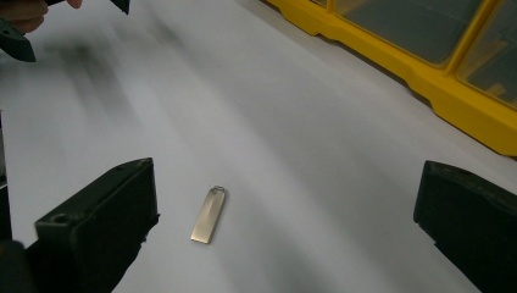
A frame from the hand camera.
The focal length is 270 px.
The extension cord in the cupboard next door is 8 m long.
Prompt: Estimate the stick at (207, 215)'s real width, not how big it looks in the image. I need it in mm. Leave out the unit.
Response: 13

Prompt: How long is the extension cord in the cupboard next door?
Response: The extension cord in the cupboard next door is 8 m long.

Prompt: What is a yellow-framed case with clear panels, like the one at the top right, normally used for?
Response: A case like that is normally used for storing and organizing small items.

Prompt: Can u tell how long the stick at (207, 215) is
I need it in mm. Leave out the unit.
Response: 39

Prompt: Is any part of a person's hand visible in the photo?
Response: Yes, some fingers can be seen in the top left corner.

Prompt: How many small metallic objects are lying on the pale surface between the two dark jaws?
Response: There is one small metallic object lying there.

